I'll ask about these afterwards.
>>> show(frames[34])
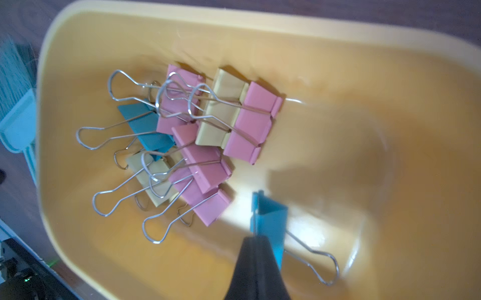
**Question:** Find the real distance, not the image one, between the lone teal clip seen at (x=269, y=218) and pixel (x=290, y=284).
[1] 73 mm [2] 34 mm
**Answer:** [1] 73 mm

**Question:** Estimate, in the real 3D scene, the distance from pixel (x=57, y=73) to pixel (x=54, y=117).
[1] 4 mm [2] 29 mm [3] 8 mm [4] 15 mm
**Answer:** [2] 29 mm

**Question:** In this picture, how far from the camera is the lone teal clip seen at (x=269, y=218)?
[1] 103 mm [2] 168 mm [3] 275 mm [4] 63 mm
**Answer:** [1] 103 mm

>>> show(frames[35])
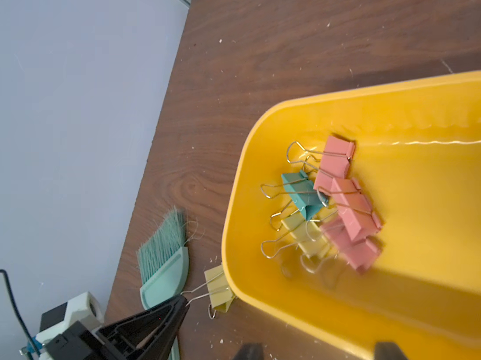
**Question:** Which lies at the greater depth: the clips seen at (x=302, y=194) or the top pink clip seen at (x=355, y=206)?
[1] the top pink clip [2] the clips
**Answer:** [2] the clips

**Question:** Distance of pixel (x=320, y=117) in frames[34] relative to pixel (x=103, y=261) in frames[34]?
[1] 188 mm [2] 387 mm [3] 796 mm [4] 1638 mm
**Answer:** [1] 188 mm

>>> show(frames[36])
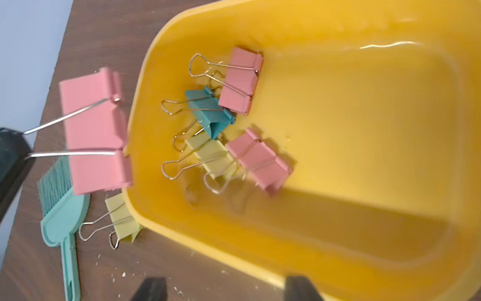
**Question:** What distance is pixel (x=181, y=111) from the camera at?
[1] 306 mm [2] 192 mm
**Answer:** [1] 306 mm

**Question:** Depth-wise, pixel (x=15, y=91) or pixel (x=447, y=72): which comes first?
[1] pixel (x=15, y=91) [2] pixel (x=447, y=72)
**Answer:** [2] pixel (x=447, y=72)

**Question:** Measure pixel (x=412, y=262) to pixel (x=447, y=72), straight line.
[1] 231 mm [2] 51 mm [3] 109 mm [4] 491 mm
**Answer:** [3] 109 mm

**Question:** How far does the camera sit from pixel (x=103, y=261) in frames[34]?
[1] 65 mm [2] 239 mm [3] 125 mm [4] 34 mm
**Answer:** [3] 125 mm

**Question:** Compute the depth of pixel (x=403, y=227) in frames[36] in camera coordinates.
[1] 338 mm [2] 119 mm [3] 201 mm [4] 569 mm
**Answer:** [3] 201 mm

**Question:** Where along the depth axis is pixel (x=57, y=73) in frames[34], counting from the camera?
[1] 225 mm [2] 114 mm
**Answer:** [2] 114 mm

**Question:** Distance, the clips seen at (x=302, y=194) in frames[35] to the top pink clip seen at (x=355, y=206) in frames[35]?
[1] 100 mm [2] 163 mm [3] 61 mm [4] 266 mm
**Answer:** [3] 61 mm

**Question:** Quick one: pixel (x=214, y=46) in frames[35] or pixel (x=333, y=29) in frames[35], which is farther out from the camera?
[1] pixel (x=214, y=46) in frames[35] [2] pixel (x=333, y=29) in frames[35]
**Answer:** [1] pixel (x=214, y=46) in frames[35]

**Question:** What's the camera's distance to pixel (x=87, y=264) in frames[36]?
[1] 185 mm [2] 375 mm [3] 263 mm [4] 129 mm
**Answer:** [2] 375 mm

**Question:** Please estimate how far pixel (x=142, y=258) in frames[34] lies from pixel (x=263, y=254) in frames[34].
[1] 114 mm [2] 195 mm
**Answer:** [1] 114 mm

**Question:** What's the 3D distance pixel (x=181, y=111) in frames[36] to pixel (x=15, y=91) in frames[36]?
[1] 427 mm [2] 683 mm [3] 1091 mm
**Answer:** [1] 427 mm

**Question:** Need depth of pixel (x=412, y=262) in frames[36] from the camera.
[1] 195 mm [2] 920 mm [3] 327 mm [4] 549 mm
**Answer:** [1] 195 mm

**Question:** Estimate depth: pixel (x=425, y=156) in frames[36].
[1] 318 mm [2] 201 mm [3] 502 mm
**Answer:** [2] 201 mm

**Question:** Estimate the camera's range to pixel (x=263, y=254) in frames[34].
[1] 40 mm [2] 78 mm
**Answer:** [2] 78 mm

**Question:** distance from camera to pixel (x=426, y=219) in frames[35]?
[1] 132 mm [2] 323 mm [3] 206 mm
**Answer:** [3] 206 mm

